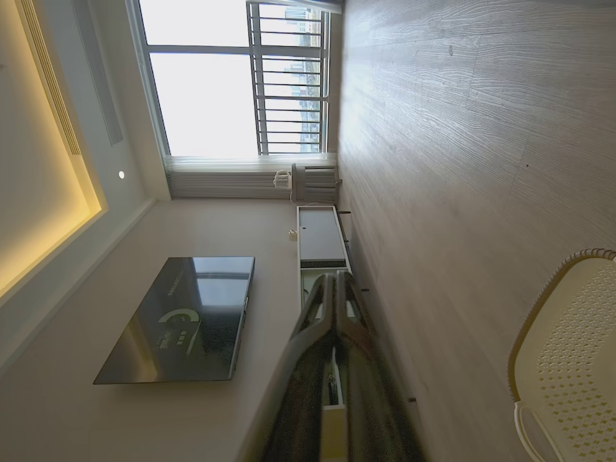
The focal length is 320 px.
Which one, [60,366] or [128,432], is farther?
[60,366]

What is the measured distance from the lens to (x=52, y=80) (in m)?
2.772

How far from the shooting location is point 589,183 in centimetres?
48.1

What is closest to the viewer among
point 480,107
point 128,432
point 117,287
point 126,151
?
point 480,107

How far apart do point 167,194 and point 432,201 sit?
12.198ft

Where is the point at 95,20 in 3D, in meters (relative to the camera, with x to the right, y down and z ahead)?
(-2.216, -2.200, 3.363)

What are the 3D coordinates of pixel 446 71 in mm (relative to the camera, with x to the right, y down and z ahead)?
(442, -508, 967)

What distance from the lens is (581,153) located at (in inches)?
19.51

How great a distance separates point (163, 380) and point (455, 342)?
154.6cm

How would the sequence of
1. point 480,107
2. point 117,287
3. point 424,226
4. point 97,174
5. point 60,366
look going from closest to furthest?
point 480,107 → point 424,226 → point 60,366 → point 117,287 → point 97,174

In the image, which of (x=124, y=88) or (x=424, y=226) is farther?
(x=124, y=88)

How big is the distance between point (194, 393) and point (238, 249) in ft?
4.608

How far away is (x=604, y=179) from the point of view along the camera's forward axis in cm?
45.3

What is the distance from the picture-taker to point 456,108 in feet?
3.008

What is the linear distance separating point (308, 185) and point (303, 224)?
1.170 meters

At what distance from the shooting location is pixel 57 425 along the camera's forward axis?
1.685m

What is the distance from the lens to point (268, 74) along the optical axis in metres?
3.710

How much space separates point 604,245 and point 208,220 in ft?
11.232

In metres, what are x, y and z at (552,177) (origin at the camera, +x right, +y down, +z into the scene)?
(0.466, -0.102, 0.563)

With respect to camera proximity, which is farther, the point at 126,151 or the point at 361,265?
the point at 126,151

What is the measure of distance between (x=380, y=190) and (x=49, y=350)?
2353 mm

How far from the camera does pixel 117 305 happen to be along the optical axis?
2442mm

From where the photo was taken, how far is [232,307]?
2.215 metres
